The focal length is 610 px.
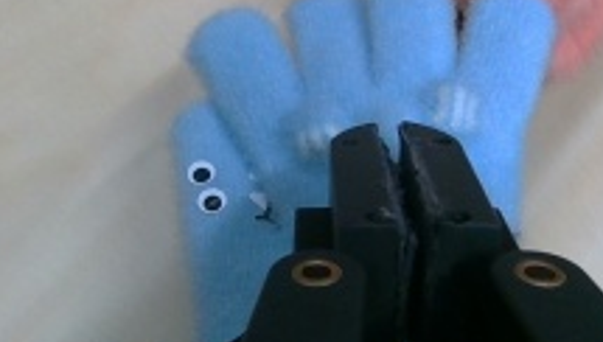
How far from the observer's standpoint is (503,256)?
7.5 centimetres

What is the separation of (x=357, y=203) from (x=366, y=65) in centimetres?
5.7

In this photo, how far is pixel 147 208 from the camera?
0.527 ft

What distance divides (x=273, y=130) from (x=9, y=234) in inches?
3.06

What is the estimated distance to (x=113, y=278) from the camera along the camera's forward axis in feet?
0.507

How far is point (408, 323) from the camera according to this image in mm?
84

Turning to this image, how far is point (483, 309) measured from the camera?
74mm

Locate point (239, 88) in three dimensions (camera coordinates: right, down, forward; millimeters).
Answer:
(-13, -18, 132)

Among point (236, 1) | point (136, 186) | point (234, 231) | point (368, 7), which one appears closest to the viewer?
point (234, 231)

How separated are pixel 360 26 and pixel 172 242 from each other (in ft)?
0.235

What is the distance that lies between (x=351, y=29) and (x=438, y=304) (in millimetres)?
79

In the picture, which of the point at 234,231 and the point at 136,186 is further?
the point at 136,186

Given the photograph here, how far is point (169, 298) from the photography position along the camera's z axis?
0.153m

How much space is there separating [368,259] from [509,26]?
0.233ft

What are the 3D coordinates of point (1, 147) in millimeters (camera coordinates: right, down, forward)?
(-79, -7, 166)

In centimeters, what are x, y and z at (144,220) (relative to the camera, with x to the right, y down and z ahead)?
(-4.0, 1.2, 16.0)

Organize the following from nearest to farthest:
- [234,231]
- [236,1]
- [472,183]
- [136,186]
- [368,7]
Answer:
[472,183]
[234,231]
[368,7]
[136,186]
[236,1]

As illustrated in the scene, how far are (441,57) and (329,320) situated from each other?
7.9 cm

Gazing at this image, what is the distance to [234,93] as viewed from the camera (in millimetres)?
132

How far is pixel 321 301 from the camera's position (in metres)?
0.068

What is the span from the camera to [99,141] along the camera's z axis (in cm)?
16.7

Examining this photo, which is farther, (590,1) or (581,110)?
(581,110)

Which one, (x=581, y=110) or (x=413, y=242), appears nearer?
(x=413, y=242)
